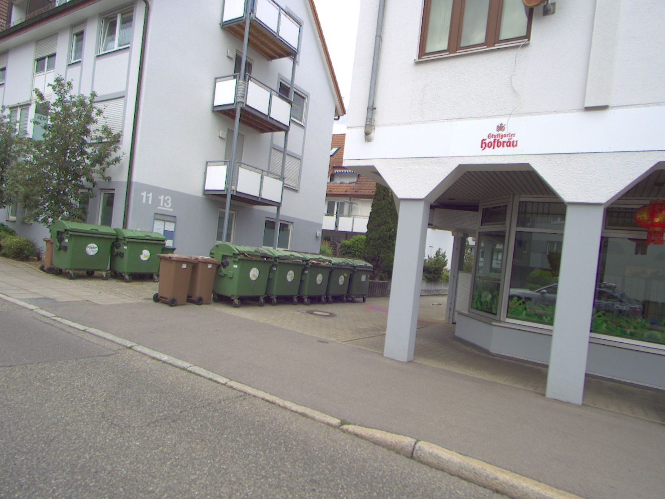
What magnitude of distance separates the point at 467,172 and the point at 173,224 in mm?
10563

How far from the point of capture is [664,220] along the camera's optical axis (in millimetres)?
5578

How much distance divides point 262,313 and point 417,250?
4.62 m

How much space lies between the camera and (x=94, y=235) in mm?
11087

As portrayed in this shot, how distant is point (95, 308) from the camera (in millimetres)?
7863

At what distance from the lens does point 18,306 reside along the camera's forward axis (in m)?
7.44

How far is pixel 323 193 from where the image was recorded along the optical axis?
2077 cm

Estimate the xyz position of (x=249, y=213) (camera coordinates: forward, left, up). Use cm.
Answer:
(1666, 333, 139)

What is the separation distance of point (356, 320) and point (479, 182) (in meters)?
4.61

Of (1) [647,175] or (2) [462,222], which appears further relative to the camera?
(2) [462,222]

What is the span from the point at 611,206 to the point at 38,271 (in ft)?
43.2

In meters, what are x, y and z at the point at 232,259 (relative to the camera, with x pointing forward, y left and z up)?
(9.81, 2.37, -0.23)

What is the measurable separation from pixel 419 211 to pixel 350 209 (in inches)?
1009

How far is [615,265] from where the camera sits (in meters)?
11.7

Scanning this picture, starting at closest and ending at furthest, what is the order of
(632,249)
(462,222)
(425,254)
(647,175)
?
(647,175), (425,254), (462,222), (632,249)

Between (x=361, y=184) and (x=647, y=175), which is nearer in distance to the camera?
(x=647, y=175)

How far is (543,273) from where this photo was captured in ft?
39.9

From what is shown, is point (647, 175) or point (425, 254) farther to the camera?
point (425, 254)

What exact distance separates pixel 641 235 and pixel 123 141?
13.7m

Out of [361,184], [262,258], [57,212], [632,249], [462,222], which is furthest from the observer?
[361,184]

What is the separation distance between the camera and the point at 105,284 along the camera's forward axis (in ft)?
36.0

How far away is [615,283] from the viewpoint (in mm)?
9445

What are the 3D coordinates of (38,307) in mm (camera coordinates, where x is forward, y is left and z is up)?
(7413, 5205, -1002)
